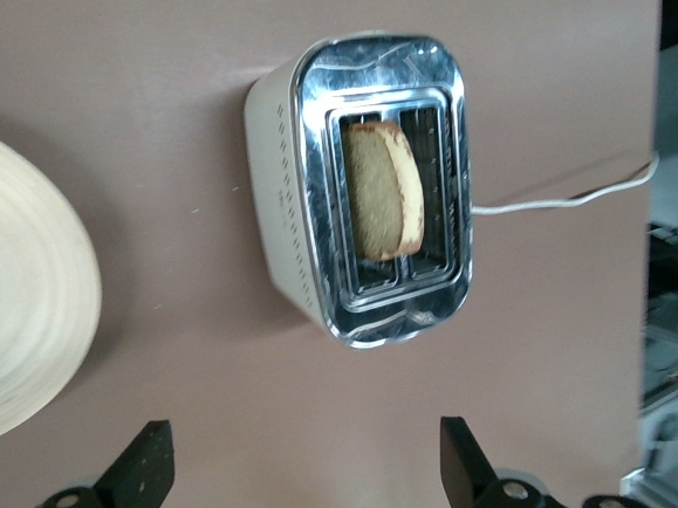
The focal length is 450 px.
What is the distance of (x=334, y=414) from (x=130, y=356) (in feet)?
0.879

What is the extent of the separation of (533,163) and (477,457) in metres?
0.617

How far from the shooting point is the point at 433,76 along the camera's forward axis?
358 mm

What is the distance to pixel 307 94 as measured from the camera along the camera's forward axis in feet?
1.055

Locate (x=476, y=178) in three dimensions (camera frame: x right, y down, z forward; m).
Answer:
(0.187, -0.103, 0.619)

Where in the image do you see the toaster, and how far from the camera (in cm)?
(313, 213), 34.2 cm

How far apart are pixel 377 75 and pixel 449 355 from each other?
17.55 inches

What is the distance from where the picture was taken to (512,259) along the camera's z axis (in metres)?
0.673

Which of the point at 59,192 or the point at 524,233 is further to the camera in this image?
the point at 524,233

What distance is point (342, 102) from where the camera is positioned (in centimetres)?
33.1

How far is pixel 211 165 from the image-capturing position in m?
0.477

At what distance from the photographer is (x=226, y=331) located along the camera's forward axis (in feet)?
1.697

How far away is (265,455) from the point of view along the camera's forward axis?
22.35 inches

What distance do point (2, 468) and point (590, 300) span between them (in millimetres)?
839

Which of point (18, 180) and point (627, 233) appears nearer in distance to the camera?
point (18, 180)

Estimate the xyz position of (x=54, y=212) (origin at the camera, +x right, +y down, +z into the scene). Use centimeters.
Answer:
(-25.1, -3.7, 39.7)

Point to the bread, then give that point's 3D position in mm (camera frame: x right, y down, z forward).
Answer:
[383, 190], at (32, -47, 333)

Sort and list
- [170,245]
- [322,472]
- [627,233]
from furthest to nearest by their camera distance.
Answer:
[627,233] → [322,472] → [170,245]

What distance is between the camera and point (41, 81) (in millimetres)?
406
